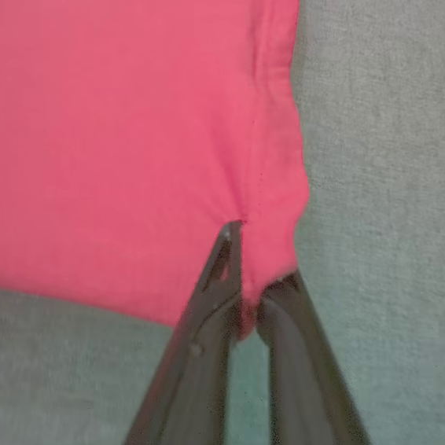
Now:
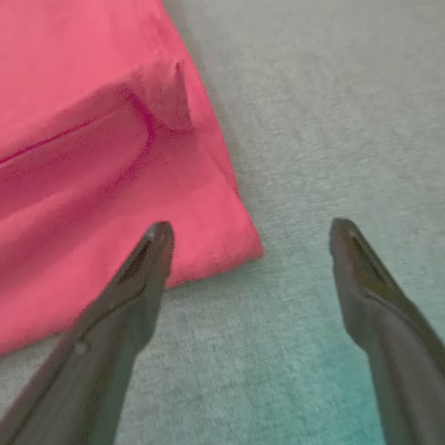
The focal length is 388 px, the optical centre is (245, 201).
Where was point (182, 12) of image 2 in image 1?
out of view
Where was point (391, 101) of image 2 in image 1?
out of view
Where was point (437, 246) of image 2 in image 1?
out of view
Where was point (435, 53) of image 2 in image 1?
out of view
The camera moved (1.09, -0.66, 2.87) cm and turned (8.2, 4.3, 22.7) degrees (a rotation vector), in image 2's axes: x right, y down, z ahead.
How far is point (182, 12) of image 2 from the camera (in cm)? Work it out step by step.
Same point in image 1: out of view, so can't triangulate
Estimated depth ≈ 23.3 cm
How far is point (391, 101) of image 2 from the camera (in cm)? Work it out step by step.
Same point in image 1: out of view, so can't triangulate
Estimated depth ≈ 19.3 cm
